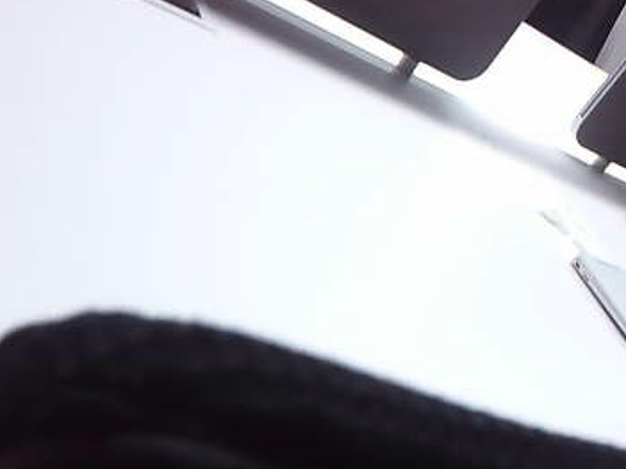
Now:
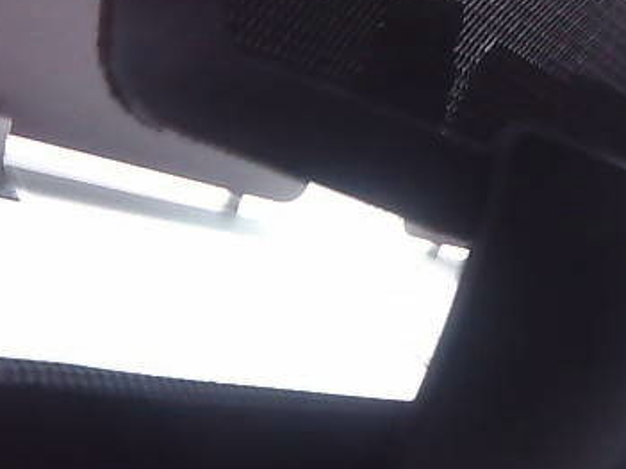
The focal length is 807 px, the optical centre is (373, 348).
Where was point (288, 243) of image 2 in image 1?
[458, 125]
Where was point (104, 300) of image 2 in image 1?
[278, 144]
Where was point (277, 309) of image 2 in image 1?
[446, 194]
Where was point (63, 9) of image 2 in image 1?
out of view
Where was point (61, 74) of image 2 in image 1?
out of view
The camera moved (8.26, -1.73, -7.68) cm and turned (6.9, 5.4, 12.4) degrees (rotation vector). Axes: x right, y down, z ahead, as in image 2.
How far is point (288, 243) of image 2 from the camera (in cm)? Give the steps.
In image 1: (458, 125)
Lens distortion: small
With the camera's turn undone = (458, 125) rotated by (-6.9, -5.4, -12.4) degrees = (343, 222)
Shift in x = 343 - 288 = 55 px
Pixels from centre = 343 - 373 = -30 px
Depth = (focal length × move right - pixels from centre × move ahead) / shift = (807 × 8.26 - (-30) × (-7.68)) / 55 = (6665.82 - 230.4) / 55 = 6435.42 / 55 = 117.0 cm
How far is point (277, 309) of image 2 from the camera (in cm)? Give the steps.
In image 1: (446, 194)
Lens distortion: small
With the camera's turn undone = (446, 194) rotated by (-6.9, -5.4, -12.4) degrees = (346, 289)
Shift in x = 346 - 277 = 69 px
Pixels from centre = 346 - 373 = -27 px
Depth = (focal length × move right - pixels from centre × move ahead) / shift = (807 × 8.26 - (-27) × (-7.68)) / 69 = (6665.82 - 207.36) / 69 = 6458.46 / 69 = 93.6 cm
